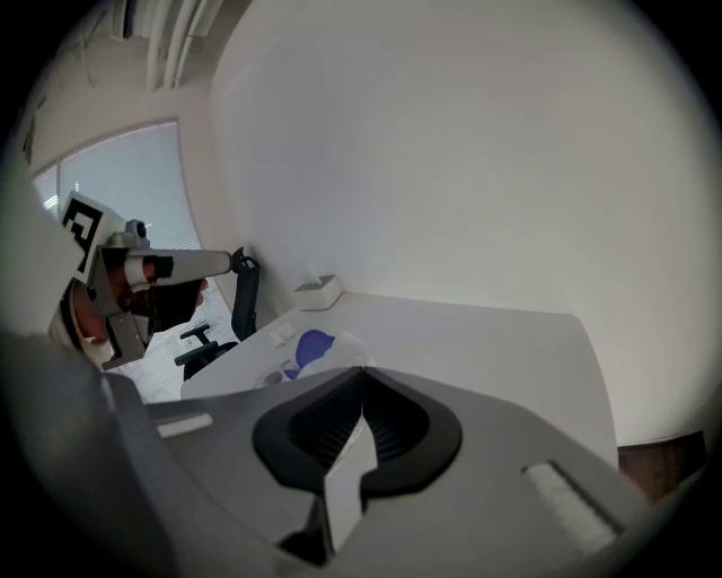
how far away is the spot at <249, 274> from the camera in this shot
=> Around 88.6 centimeters.
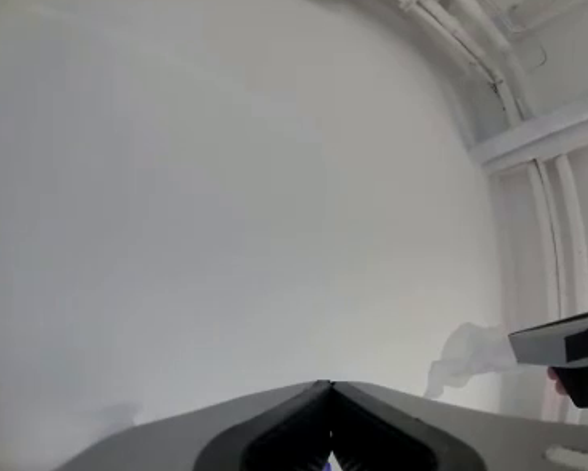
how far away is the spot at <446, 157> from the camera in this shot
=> Around 117.7 centimeters.
